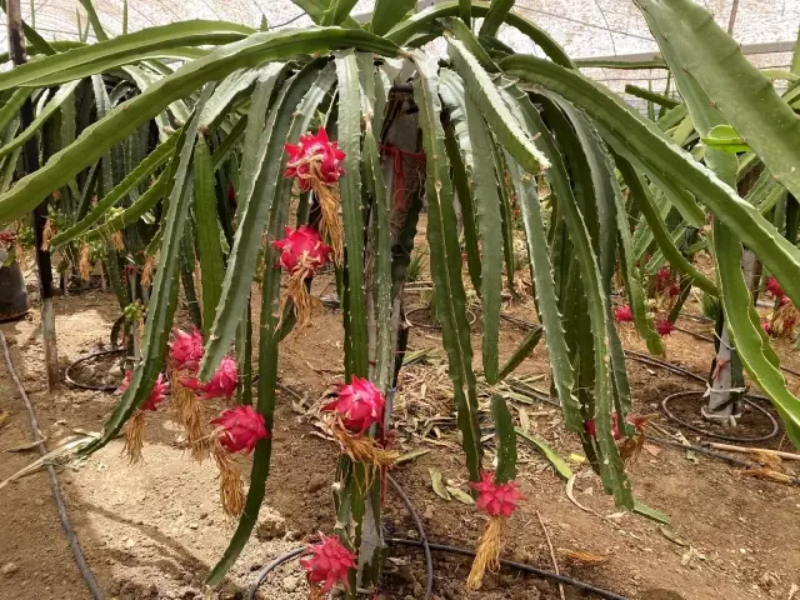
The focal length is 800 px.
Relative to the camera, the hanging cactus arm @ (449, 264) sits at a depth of 5.2 ft.
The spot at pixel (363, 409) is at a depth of 4.5 ft.
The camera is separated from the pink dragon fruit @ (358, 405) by 4.5 ft.
